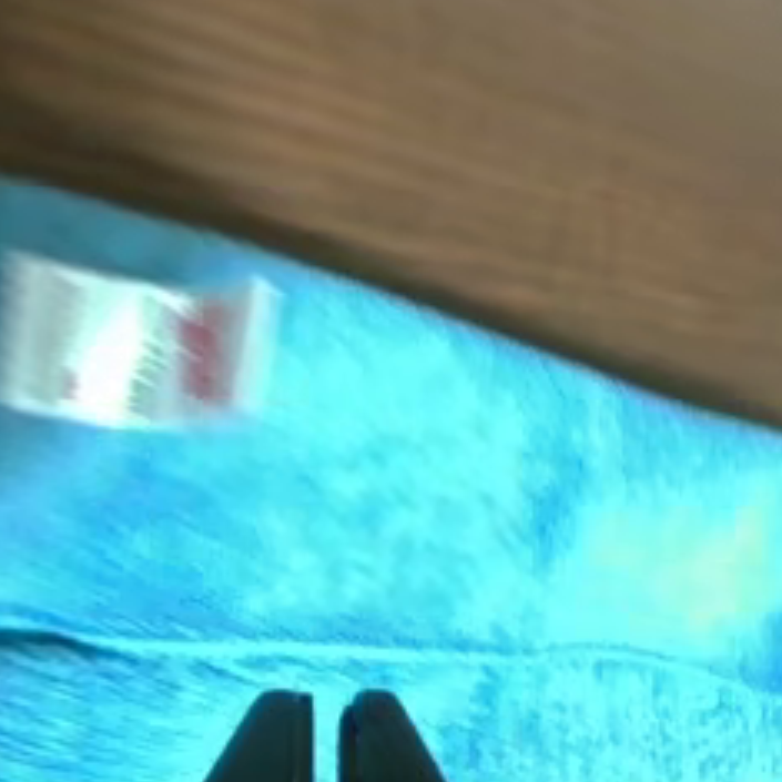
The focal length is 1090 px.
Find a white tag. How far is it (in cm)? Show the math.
Position in the image: (121, 354)
Edges: (122, 428), (139, 282)
Apparent size = √((139 - 122)² + (428 - 282)²) = 147 px
Actual size ≈ 2.2 cm
Depth = focal length · actual size / apparent size = 1090 · 2.2 / 147 = 16.3 cm
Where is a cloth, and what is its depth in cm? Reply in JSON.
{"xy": [484, 537], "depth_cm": 22.1}
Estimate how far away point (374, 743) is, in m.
0.080
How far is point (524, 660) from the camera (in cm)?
23.5
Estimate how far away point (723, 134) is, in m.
0.322
